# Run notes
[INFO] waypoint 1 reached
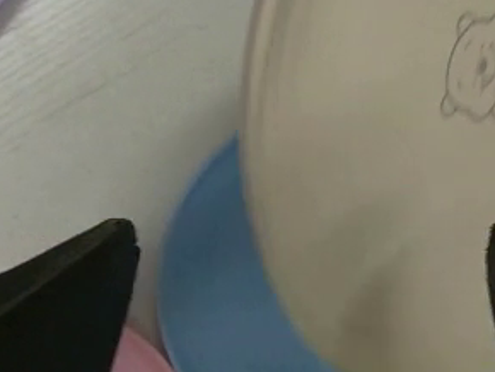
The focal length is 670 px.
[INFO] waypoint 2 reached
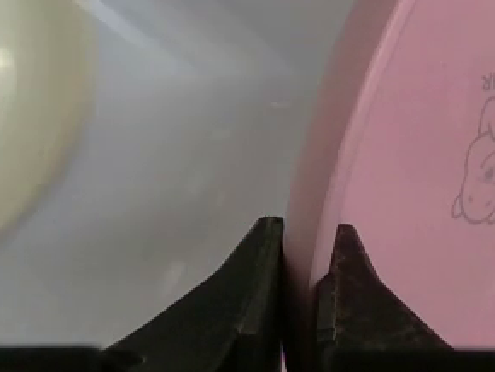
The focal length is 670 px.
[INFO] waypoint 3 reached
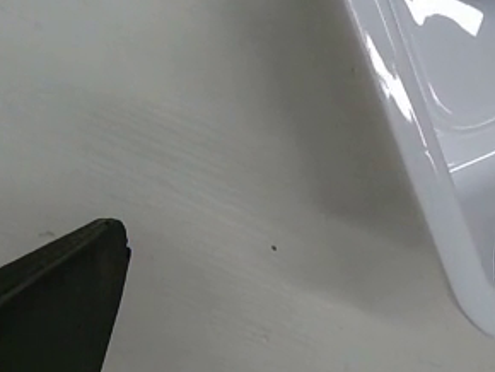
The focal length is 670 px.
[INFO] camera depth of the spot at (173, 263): 15.1 inches
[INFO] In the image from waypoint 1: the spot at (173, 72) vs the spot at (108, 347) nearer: the spot at (108, 347)
